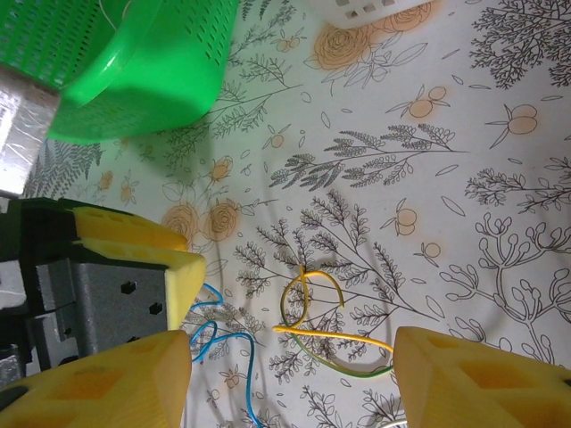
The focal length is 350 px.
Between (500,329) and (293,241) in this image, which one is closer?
(500,329)

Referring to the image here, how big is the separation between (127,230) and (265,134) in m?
0.106

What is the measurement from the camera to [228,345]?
0.670 ft

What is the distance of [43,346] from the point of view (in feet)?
0.424

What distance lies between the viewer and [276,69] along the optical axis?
0.808ft

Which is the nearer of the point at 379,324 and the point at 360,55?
the point at 379,324

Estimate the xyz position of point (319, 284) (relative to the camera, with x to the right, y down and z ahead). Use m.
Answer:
(0.017, 0.038, 0.186)

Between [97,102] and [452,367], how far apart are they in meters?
0.236

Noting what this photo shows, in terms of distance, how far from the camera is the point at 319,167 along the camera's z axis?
20.6 cm

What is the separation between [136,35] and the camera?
171 mm

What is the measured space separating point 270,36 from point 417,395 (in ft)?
0.833

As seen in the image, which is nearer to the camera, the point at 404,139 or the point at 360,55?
the point at 404,139

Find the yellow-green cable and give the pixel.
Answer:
(332, 334)

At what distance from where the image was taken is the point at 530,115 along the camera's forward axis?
0.515 ft

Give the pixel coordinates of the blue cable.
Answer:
(231, 335)

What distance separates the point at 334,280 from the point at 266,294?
0.147 feet

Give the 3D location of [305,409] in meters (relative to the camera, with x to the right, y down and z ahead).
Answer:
(0.009, 0.097, 0.172)

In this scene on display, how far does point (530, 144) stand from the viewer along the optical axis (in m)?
0.154

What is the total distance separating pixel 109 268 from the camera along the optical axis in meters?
0.133
